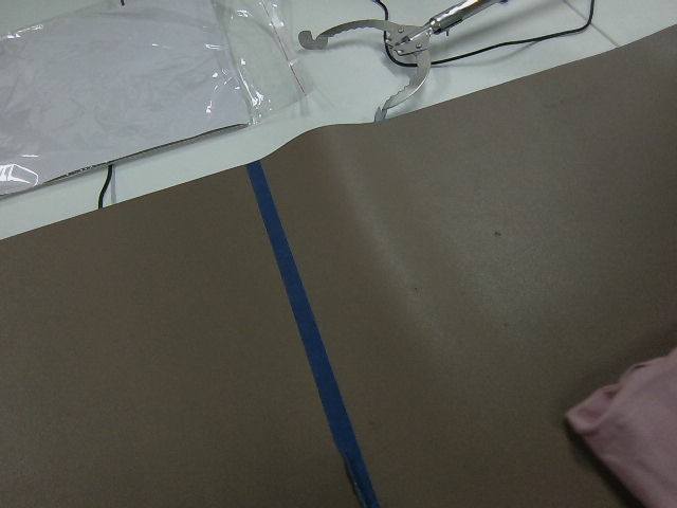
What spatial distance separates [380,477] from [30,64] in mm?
643

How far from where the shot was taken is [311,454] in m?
0.229

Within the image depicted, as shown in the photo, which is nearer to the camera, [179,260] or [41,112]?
[179,260]

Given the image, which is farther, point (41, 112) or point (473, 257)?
point (41, 112)

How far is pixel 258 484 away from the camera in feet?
0.736

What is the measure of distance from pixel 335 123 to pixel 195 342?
1.017 ft

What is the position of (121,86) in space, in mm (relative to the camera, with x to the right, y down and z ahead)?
(-249, -195, 562)

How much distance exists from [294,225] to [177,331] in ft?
0.302

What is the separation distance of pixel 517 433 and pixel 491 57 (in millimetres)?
443

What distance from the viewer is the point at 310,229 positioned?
30.0cm

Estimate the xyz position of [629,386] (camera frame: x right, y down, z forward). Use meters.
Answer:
(0.138, 0.061, 0.232)

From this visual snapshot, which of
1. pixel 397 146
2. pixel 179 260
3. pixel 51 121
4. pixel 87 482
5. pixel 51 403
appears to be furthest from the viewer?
pixel 51 121

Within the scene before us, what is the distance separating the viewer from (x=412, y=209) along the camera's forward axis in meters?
0.301

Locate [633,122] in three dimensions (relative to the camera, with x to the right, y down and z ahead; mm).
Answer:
(194, -89, 324)

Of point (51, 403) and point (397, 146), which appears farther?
point (397, 146)

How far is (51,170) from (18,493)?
363 millimetres

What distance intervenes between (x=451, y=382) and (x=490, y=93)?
0.216m

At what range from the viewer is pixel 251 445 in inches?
9.21

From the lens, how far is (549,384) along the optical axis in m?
0.236

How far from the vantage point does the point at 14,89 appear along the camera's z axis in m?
0.576

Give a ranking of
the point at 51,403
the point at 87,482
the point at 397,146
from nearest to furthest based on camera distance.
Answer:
the point at 87,482 < the point at 51,403 < the point at 397,146

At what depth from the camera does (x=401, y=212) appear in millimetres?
301

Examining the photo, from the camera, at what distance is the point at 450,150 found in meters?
0.325
